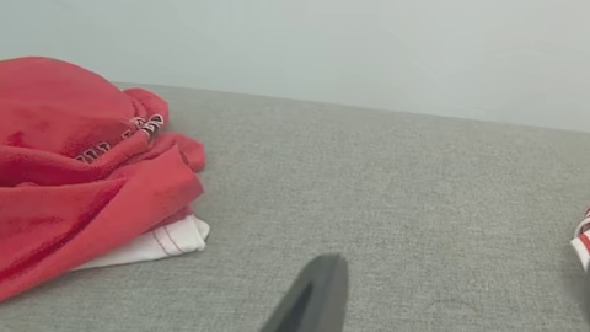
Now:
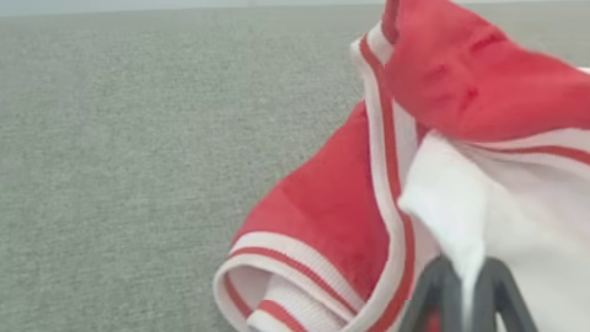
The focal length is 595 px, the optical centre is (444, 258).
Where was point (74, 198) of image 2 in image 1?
[437, 219]
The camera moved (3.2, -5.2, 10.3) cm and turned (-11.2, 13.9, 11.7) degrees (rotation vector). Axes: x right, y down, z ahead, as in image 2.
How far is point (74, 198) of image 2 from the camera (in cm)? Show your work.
In image 1: (437, 219)
Lens distortion: small
With the camera's turn undone = (437, 219) rotated by (11.2, -13.9, -11.7) degrees = (266, 114)
Disparity in x = 266 - 74 = 192 px
Pixels from centre = 266 - 444 = -178 px
Depth = (focal length · move right - pixels from centre · move ahead) / disparity = (595 · 3.2 - (-178) · 10.3) / 192 = (1904 - (-1833.4)) / 192 = 3737.4 / 192 = 19.5 cm
